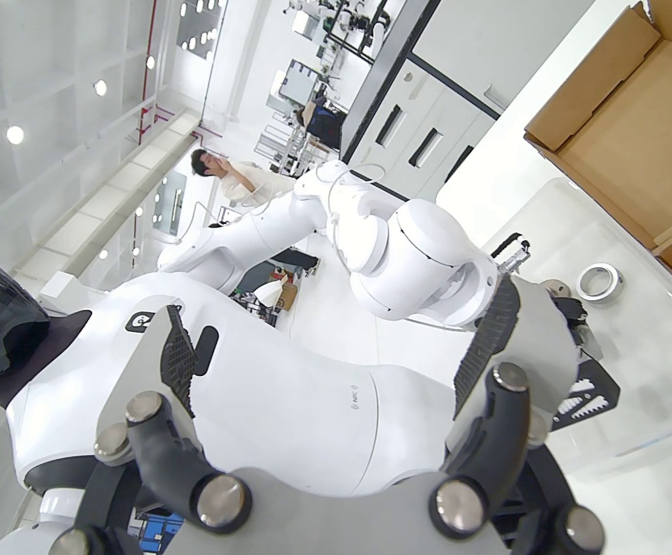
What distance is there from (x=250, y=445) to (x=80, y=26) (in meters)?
5.48

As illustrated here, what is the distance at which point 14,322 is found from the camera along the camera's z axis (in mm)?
380

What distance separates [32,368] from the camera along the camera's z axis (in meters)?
0.37

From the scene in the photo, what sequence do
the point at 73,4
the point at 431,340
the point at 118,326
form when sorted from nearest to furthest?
the point at 118,326, the point at 431,340, the point at 73,4

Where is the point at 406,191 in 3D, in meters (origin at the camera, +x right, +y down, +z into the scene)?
(0.210, -0.272, 1.003)

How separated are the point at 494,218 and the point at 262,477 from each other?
668 millimetres

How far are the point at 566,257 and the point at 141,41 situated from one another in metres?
6.16

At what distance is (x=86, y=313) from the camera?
40.9 centimetres

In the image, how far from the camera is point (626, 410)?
0.979ft

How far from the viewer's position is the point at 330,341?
10.979 ft

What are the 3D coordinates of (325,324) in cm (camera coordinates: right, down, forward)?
(-17.7, 55.4, 369.2)

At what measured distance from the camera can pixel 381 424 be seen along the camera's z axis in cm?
45.1

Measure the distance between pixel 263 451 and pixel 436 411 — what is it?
10.55 inches

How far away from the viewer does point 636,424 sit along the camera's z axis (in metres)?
0.28

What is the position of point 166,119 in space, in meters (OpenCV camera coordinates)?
(-2.850, -2.606, 5.256)

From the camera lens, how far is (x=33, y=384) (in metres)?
0.35

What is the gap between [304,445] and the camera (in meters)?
0.40

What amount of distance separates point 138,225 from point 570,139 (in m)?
6.37

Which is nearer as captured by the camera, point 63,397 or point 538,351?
point 538,351

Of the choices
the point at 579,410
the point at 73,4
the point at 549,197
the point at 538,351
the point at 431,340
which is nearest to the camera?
the point at 538,351

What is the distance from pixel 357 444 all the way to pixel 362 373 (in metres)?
0.12
